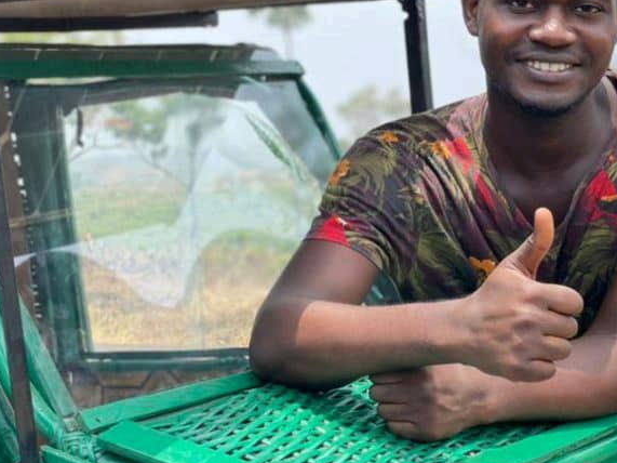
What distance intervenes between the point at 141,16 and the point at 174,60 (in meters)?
0.19

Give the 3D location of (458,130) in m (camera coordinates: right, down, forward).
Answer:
(0.27, -0.18, 2.74)

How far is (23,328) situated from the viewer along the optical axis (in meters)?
2.35

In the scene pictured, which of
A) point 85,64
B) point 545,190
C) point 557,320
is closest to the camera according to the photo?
point 557,320

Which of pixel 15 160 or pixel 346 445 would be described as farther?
pixel 15 160

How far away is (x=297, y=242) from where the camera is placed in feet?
12.0

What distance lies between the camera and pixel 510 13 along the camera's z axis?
255 cm

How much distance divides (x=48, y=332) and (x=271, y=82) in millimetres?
814

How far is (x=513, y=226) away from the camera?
2628 mm

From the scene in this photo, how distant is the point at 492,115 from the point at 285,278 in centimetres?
47

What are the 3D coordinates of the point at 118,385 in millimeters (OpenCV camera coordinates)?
(-436, 353, 3481)

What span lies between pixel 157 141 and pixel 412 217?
1129mm

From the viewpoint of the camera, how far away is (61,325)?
10.9 feet

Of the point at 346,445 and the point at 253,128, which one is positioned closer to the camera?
the point at 346,445

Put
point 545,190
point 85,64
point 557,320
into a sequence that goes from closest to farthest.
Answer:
point 557,320 < point 545,190 < point 85,64

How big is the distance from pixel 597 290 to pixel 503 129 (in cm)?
32

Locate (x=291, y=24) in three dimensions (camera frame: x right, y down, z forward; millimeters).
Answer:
(-309, -3693, 27232)

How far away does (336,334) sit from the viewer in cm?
238

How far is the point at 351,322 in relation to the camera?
237 cm

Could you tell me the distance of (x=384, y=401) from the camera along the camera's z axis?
2.33 meters

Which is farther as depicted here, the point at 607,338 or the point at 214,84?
the point at 214,84

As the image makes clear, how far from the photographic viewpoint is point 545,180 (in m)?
2.64

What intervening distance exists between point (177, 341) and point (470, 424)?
1.30 metres
